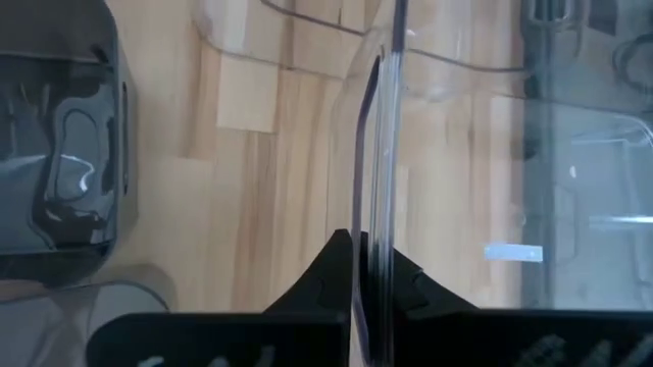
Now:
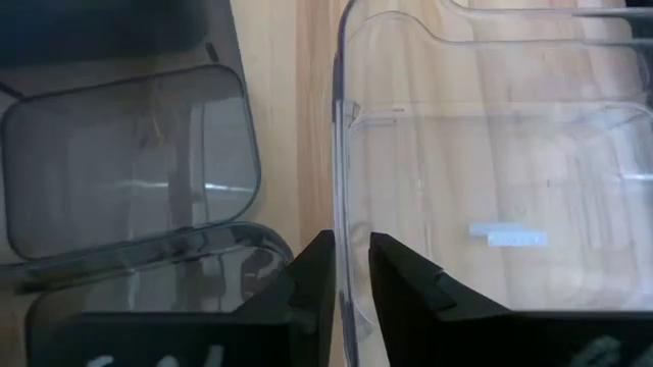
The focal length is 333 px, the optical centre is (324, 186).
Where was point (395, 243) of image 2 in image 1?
on the gripper
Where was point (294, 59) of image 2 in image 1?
[232, 260]
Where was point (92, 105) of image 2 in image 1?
out of view
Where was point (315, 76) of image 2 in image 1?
[253, 280]
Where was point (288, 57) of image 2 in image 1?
[225, 258]
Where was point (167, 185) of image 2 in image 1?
out of view
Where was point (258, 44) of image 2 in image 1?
[193, 241]
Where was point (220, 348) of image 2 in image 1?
on the gripper
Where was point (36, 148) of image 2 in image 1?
out of view
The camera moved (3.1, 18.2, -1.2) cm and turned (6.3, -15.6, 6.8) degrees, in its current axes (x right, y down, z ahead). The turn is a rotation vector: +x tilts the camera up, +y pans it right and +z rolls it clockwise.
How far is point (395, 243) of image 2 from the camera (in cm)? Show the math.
Same point in image 1: it moves with the camera, so can't triangulate
Depth by eye ≈ 9.5 cm
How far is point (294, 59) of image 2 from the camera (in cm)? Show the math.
Same point in image 1: (232, 260)
Lens distortion: small
Corrected for the turn = (232, 260) rotated by (-6.3, 15.6, -6.8) degrees = (335, 302)
Disparity in y = 302 − 59 = 243 px
Pixels from centre = 302 − 186 = 116 px
Depth = (focal length × move down − pixels from centre × move ahead) / disparity = (333 × 18.2 − 116 × (-1.2)) / 243 = (6060.6 − (-139.2)) / 243 = 6199.8 / 243 = 25.5 cm
